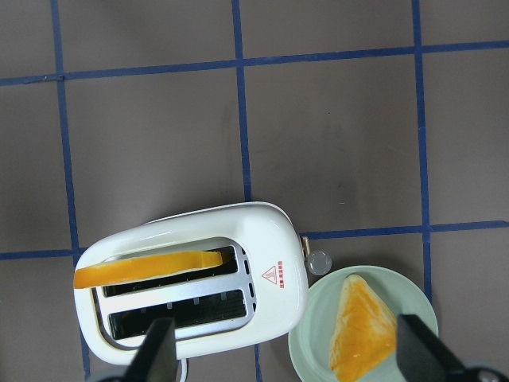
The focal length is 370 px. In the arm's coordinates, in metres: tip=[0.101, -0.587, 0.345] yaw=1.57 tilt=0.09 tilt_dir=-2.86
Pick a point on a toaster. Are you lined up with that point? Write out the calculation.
Toaster: at (274, 239)
Where the gripper would land: (275, 252)
Offset right in the picture ≈ 0.000 m
Offset up in the picture ≈ 0.012 m
Picture right, in the arm's axes = (cos(yaw), sin(yaw)) = (cos(1.57), sin(1.57)) = (0.001, 1.000)
Picture up, in the arm's axes = (-sin(yaw), cos(yaw)) = (-1.000, 0.001)
Move = offset right × picture right + offset up × picture up = 0.000 × (0.001, 1.000) + 0.012 × (-1.000, 0.001) = (-0.012, 0.000) m
New position = tip + move = (0.101, -0.587) + (-0.012, 0.000) = (0.089, -0.587) m
Distance to move = √((-0.012)² + 0.000²) = 0.012 m
Lined up (within 0.02 m)? 0.012 < 0.02, so yes
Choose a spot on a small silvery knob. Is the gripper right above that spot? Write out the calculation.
Small silvery knob: at (320, 261)
Where the gripper would land: (275, 252)
Offset right in the picture ≈ 0.044 m
Offset up in the picture ≈ -0.012 m
Picture right, in the arm's axes = (cos(yaw), sin(yaw)) = (cos(1.57), sin(1.57)) = (0.001, 1.000)
Picture up, in the arm's axes = (-sin(yaw), cos(yaw)) = (-1.000, 0.001)
Move = offset right × picture right + offset up × picture up = 0.044 × (0.001, 1.000) + (-0.012) × (-1.000, 0.001) = (0.012, 0.044) m
New position = tip + move = (0.101, -0.587) + (0.012, 0.044) = (0.113, -0.543) m
Distance to move = √(0.012² + 0.044²) = 0.046 m
Lined up (within 0.02 m)? 0.046 ≥ 0.02, so no
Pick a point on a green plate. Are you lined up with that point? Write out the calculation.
Green plate: at (314, 335)
Where the gripper would land: (275, 252)
Offset right in the picture ≈ 0.055 m
Offset up in the picture ≈ -0.147 m
Picture right, in the arm's axes = (cos(yaw), sin(yaw)) = (cos(1.57), sin(1.57)) = (0.001, 1.000)
Picture up, in the arm's axes = (-sin(yaw), cos(yaw)) = (-1.000, 0.001)
Move = offset right × picture right + offset up × picture up = 0.055 × (0.001, 1.000) + (-0.147) × (-1.000, 0.001) = (0.147, 0.055) m
New position = tip + move = (0.101, -0.587) + (0.147, 0.055) = (0.248, -0.532) m
Distance to move = √(0.147² + 0.055²) = 0.157 m
Lined up (within 0.02 m)? 0.157 ≥ 0.02, so no
